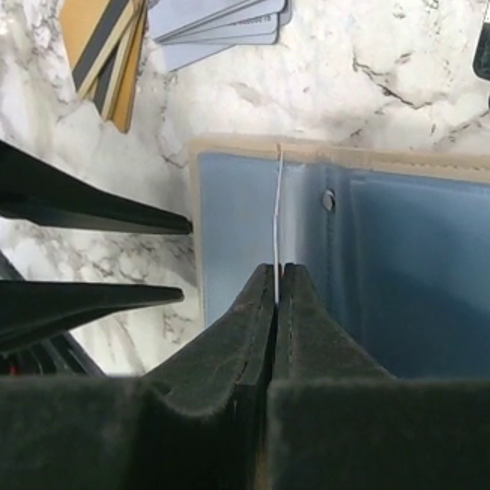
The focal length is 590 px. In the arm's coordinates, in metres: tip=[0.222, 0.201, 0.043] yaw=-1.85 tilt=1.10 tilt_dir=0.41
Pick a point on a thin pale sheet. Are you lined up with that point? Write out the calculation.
Thin pale sheet: pixel (278, 199)
Spot straight below the gripper: (322, 271)
Gap right in the image ≈ -0.016 m
Gap up in the image ≈ 0.018 m
Image right, in the arm's axes = (cos(yaw), sin(yaw)) = (cos(-1.85), sin(-1.85)) = (-0.276, -0.961)
Image up, in the arm's axes = (-sin(yaw), cos(yaw)) = (0.961, -0.276)
Move = gap right × image right + gap up × image up = -0.016 × (-0.276, -0.961) + 0.018 × (0.961, -0.276) = (0.022, 0.010) m
New position = tip + move = (0.222, 0.201) + (0.022, 0.010) = (0.244, 0.211) m
Distance to move = √(0.022² + 0.010²) = 0.024 m
Lined up (within 0.02 m)? 0.024 ≥ 0.02, so no
